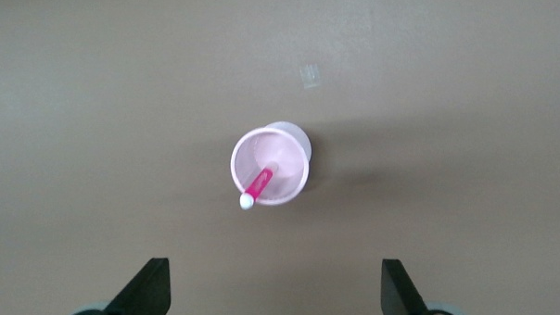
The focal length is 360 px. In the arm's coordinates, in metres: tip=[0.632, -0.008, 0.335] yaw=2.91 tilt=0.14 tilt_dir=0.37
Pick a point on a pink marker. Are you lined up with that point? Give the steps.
Pink marker: at (260, 182)
Going straight down, the gripper lands at: (319, 136)
Error right in the image ≈ -0.065 m
Error up in the image ≈ -0.040 m
Image right, in the arm's axes = (cos(yaw), sin(yaw)) = (cos(2.91), sin(2.91)) = (-0.973, 0.230)
Image up, in the arm's axes = (-sin(yaw), cos(yaw)) = (-0.230, -0.973)
Move = error right × image right + error up × image up = -0.065 × (-0.973, 0.230) + (-0.040) × (-0.230, -0.973) = (0.072, 0.024) m
Goal = tip + move = (0.632, -0.008) + (0.072, 0.024) = (0.704, 0.016) m
Length of the move = √(0.072² + 0.024²) = 0.076 m
Lined up (within 0.02 m)? 0.076 ≥ 0.02, so no
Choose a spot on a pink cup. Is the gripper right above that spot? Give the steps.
Pink cup: at (269, 142)
Going straight down, the gripper lands at: (319, 136)
Error right in the image ≈ -0.064 m
Error up in the image ≈ -0.002 m
Image right, in the arm's axes = (cos(yaw), sin(yaw)) = (cos(2.91), sin(2.91)) = (-0.973, 0.230)
Image up, in the arm's axes = (-sin(yaw), cos(yaw)) = (-0.230, -0.973)
Move = error right × image right + error up × image up = -0.064 × (-0.973, 0.230) + (-0.002) × (-0.230, -0.973) = (0.063, -0.013) m
Goal = tip + move = (0.632, -0.008) + (0.063, -0.013) = (0.695, -0.021) m
Length of the move = √(0.063² + (-0.013)²) = 0.064 m
Lined up (within 0.02 m)? 0.064 ≥ 0.02, so no
